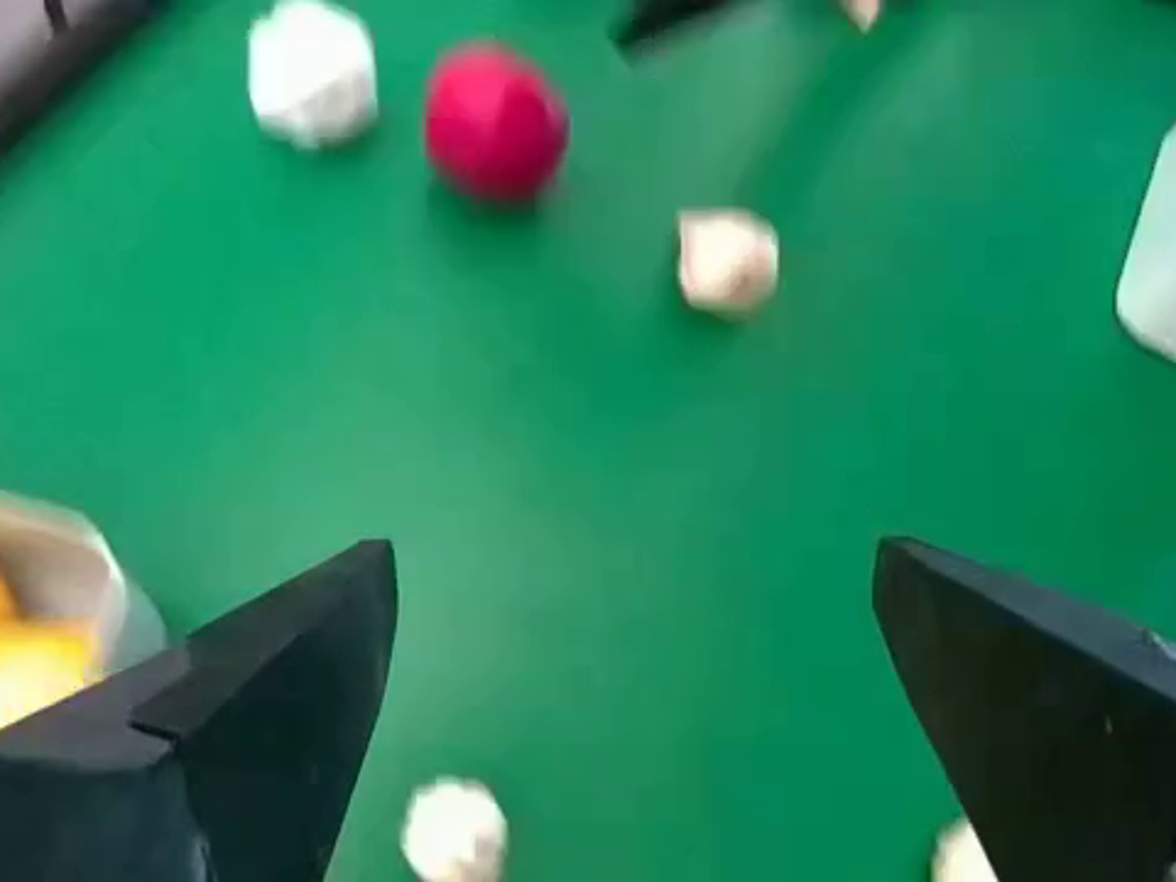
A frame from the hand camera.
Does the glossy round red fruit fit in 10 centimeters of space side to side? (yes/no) Yes.
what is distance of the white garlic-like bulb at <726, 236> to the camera About 37.1 centimeters.
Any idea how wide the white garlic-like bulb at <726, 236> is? About 4.6 centimeters.
